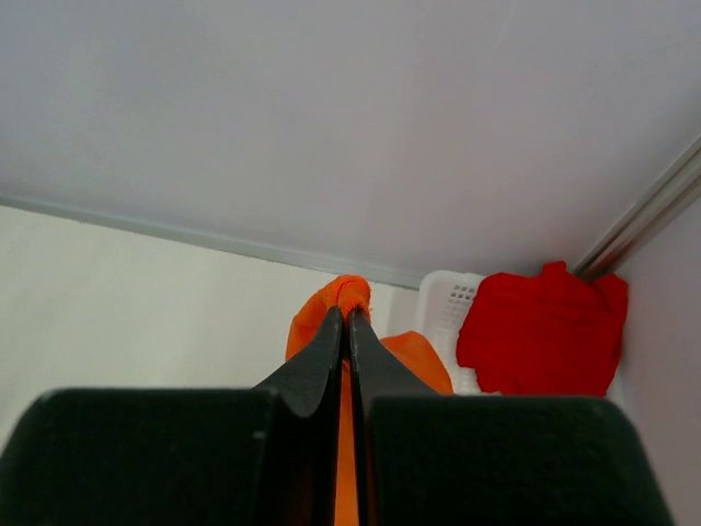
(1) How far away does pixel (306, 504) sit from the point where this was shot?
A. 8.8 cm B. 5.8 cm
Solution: B
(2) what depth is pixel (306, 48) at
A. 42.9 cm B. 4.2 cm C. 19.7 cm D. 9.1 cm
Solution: A
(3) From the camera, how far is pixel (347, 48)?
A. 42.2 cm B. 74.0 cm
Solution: A
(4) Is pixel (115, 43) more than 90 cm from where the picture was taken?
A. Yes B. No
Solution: B
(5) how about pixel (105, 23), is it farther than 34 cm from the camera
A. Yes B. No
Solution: A
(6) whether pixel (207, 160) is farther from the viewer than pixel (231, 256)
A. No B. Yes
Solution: A
